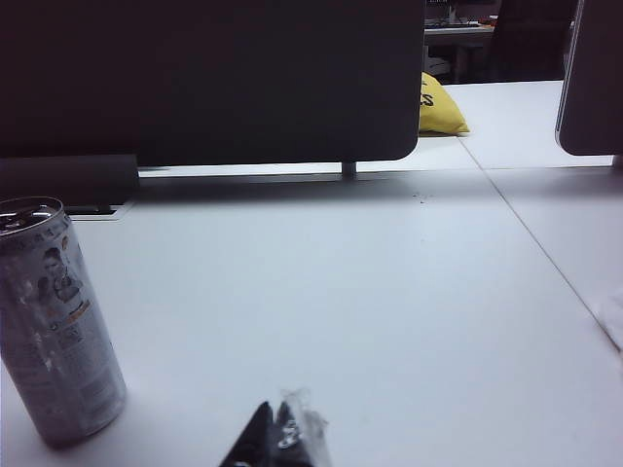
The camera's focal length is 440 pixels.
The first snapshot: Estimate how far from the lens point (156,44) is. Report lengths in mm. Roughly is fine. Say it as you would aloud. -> five hundred eighty-seven millimetres
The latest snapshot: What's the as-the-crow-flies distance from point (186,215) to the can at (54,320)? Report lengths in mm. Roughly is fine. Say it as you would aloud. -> three hundred forty-four millimetres
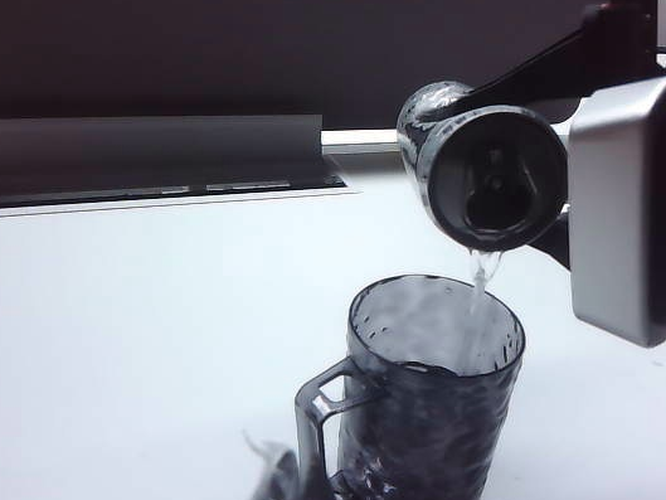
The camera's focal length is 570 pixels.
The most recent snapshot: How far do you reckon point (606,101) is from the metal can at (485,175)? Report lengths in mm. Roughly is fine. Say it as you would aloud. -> sixty-four millimetres
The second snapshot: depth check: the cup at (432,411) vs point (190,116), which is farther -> point (190,116)
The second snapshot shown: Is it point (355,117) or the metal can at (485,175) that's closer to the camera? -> the metal can at (485,175)
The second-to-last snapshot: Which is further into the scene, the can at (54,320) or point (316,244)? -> point (316,244)
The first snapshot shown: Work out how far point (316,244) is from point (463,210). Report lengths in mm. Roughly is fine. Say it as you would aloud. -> one hundred ninety-eight millimetres
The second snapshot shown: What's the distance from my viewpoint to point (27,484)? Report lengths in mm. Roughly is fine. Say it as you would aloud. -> two hundred seventy-four millimetres
